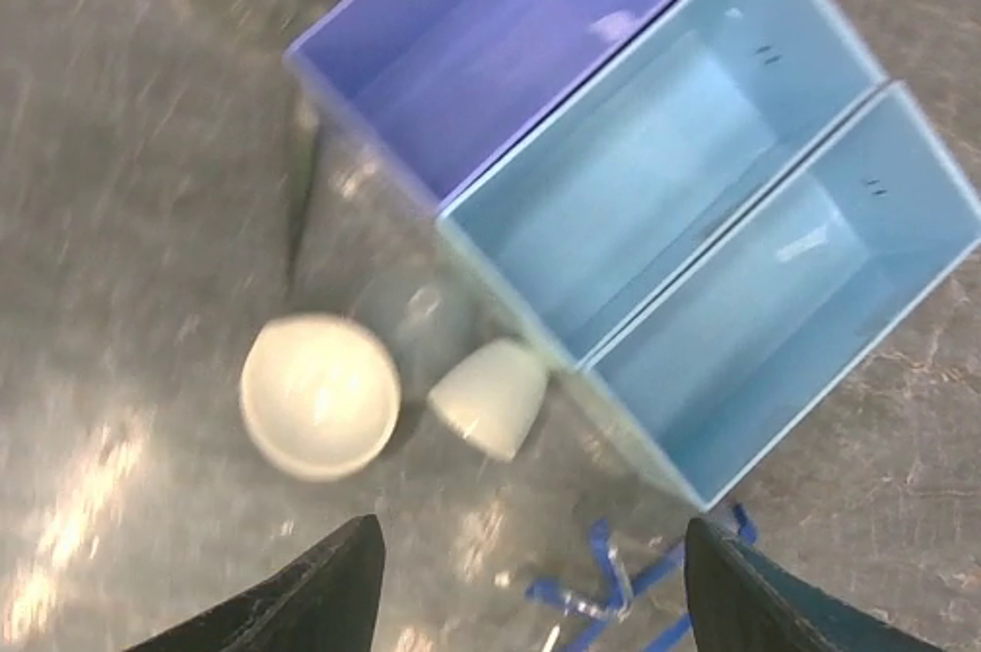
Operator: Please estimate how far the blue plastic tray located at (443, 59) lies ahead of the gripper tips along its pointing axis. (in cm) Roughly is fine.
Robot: 26
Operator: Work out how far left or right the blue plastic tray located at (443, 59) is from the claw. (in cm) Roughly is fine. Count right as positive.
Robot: -4
